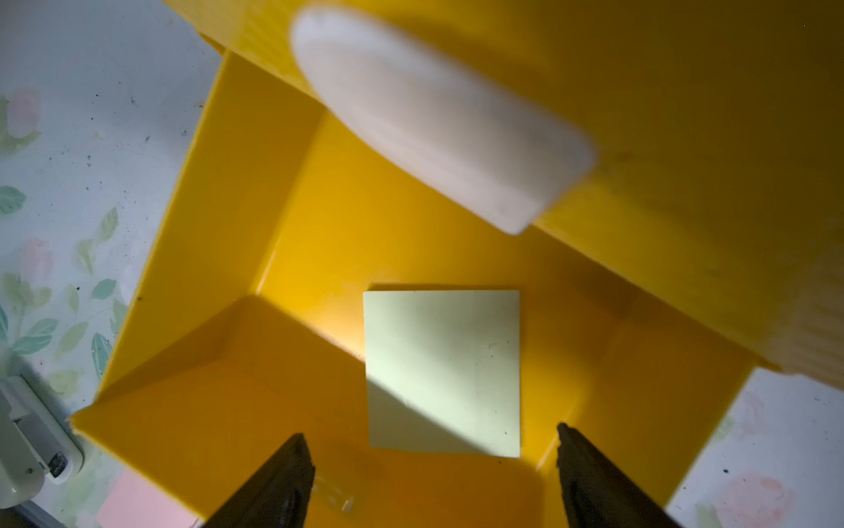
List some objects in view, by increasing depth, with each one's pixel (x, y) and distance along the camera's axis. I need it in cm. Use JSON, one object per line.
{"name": "yellow sticky note", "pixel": [442, 370], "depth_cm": 14.5}
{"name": "yellow plastic drawer box", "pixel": [241, 334], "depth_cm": 16.5}
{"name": "pink sticky note", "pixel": [133, 501], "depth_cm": 25.8}

